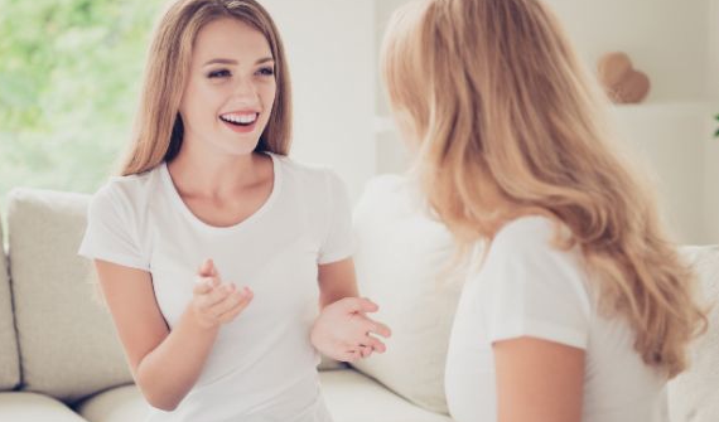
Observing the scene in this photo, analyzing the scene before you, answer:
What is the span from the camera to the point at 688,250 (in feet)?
6.83

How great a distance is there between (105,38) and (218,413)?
7.40ft

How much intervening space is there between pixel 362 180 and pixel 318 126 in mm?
210

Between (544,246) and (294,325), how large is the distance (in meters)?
0.74

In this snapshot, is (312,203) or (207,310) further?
(312,203)

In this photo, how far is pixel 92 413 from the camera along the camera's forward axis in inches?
117

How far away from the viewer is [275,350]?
1.92 meters

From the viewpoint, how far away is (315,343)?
74.9 inches

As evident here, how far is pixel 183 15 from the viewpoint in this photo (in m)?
1.97

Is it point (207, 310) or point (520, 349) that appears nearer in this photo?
point (520, 349)

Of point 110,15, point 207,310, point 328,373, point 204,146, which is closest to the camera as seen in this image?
point 207,310

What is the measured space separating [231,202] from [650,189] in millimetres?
822

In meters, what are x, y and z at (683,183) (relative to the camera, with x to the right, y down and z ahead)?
(1.07, -0.09, 4.31)

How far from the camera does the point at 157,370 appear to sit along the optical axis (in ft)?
5.98

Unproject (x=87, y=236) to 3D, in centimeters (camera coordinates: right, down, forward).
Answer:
(-41, 4, 195)

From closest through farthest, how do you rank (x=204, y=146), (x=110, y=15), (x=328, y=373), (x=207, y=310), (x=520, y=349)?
(x=520, y=349) → (x=207, y=310) → (x=204, y=146) → (x=328, y=373) → (x=110, y=15)

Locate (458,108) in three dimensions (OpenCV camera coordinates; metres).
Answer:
(0.10, -0.10, 1.33)

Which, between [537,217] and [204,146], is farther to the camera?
[204,146]

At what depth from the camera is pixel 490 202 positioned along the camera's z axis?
1.30 metres

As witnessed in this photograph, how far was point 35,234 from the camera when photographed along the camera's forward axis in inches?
122

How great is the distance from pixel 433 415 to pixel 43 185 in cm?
168

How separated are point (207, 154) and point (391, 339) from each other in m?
0.98

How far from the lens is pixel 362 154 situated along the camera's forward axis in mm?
3848
